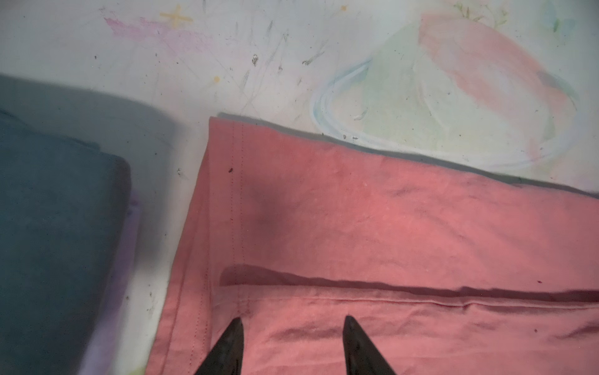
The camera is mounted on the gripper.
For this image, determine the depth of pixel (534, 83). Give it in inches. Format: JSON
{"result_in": 8.1}

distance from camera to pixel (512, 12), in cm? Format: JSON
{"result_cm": 21.0}

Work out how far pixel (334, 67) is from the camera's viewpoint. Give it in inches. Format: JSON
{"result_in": 7.0}

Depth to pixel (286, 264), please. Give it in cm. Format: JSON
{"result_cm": 15.6}

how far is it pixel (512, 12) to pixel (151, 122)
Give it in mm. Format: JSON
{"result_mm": 349}

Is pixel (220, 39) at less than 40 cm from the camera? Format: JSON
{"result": true}

